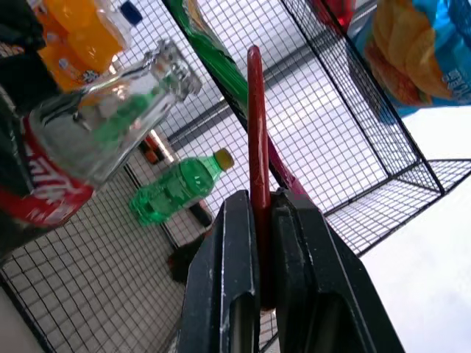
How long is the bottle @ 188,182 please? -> 6.2 inches
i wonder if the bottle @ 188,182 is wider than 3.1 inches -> no
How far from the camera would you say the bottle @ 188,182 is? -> 15.4 inches
